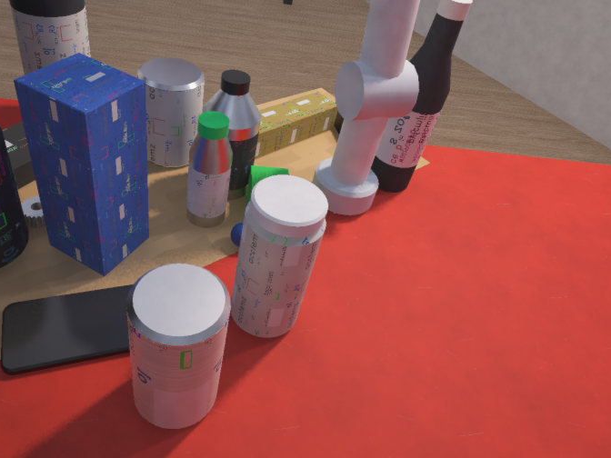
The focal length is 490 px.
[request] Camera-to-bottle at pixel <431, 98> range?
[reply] 0.554m
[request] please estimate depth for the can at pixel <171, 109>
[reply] 0.532m
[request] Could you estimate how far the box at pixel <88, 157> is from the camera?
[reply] 0.362m
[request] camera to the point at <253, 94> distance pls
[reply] 2.269m
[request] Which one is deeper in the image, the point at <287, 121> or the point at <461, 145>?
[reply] the point at <461, 145>
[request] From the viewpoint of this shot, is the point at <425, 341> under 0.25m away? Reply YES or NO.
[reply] NO
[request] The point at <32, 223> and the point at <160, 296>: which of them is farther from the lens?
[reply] the point at <32, 223>
